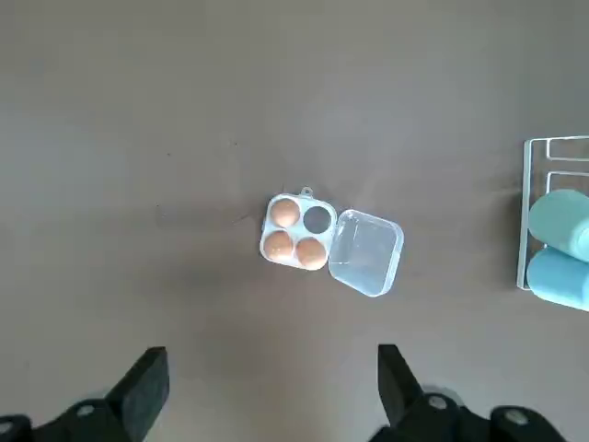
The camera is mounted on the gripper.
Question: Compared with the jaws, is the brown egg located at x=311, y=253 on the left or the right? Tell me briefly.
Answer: My answer: right.

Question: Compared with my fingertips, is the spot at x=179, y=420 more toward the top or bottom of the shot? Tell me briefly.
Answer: The spot at x=179, y=420 is nearer the bottom of the shot than the fingertips.

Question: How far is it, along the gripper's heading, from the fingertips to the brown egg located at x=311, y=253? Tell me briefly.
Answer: Still 335 mm.

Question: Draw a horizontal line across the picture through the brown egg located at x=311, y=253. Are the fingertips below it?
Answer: Yes.

